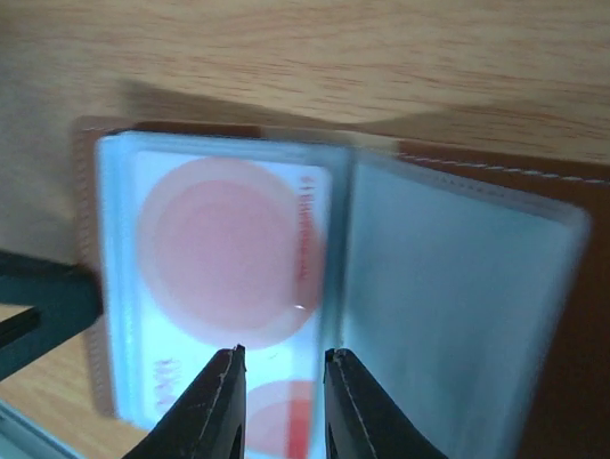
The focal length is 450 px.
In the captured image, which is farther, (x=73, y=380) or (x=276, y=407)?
(x=73, y=380)

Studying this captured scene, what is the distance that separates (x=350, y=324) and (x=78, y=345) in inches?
5.10

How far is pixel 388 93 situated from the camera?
10.8cm

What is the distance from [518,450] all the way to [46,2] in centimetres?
20.0

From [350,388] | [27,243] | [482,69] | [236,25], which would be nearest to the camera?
[350,388]

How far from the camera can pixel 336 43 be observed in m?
0.110

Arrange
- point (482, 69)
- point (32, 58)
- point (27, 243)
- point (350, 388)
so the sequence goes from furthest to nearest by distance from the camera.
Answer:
point (27, 243)
point (32, 58)
point (482, 69)
point (350, 388)

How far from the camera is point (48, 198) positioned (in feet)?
0.566

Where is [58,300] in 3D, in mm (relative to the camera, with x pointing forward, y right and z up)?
(130, -73, -21)

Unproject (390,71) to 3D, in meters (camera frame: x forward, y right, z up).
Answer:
(0.106, 0.020, 0.038)

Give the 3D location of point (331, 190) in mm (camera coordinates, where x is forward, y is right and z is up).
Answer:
(108, 6, 10)

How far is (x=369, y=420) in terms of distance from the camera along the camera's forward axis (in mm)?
64

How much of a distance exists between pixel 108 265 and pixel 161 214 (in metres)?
0.026

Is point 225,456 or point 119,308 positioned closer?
point 225,456

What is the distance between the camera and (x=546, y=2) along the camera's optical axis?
9.0 centimetres

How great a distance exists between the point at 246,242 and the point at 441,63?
0.063 meters

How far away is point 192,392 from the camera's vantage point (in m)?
0.072

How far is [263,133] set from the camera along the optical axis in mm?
124

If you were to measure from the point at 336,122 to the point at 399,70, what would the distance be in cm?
2.0

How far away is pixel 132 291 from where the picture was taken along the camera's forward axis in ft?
0.427

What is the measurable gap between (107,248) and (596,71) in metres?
0.127

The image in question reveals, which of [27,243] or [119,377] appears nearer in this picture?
[119,377]

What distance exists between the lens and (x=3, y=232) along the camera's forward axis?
0.192m
